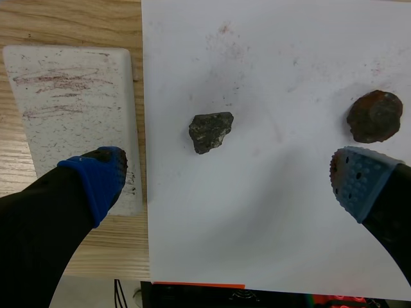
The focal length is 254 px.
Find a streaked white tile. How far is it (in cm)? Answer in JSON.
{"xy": [65, 115], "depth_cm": 13.4}
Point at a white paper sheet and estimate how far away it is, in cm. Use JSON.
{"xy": [257, 224], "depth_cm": 17.7}
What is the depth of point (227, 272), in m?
0.198
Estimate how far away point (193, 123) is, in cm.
13.4
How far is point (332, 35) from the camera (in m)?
0.124
